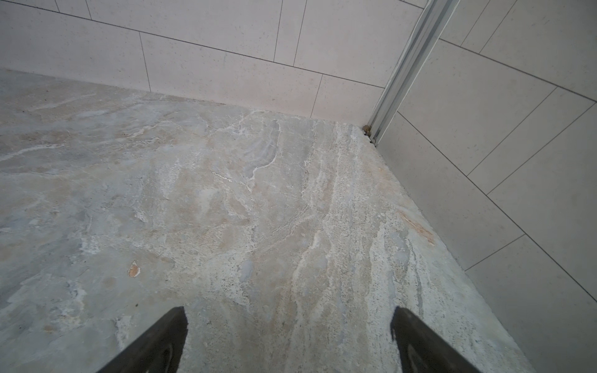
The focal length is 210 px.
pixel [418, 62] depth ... 37.3cm
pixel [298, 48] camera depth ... 36.2cm
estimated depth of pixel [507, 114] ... 25.7cm
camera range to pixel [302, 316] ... 17.0cm
